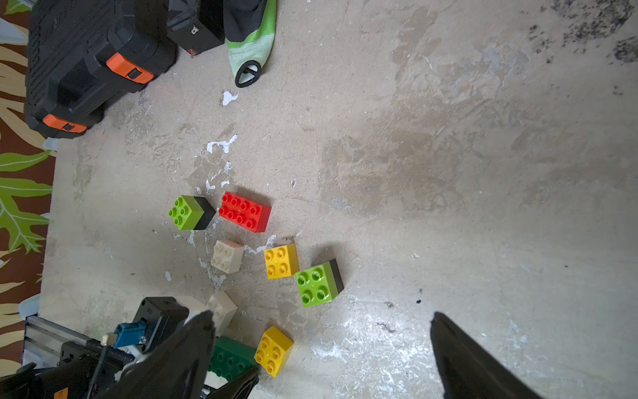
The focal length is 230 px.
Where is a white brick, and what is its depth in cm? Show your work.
Position in the image: (227, 251)
Edges: (213, 253), (241, 259)
Size in the image = √((241 - 213)² + (259 - 253)²) = 29 px
Real size ≈ 3.8 cm
Depth = focal length × real size / size in the image = 230 × 3.8 / 29 = 30.1 cm
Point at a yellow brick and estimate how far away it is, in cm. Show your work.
Position in the image: (275, 345)
Edges: (260, 341), (286, 361)
Size in the image = √((286 - 260)² + (361 - 341)²) = 33 px
Real size ≈ 3.5 cm
Depth = focal length × real size / size in the image = 230 × 3.5 / 33 = 24.4 cm
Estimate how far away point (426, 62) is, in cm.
22.7
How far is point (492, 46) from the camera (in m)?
0.21
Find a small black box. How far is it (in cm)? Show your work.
Position in the image: (196, 17)
Edges: (166, 27), (223, 27)
Size in the image = 223 - 166 = 57 px
Real size ≈ 7.9 cm
Depth = focal length × real size / size in the image = 230 × 7.9 / 57 = 31.9 cm
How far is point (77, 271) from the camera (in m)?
0.47
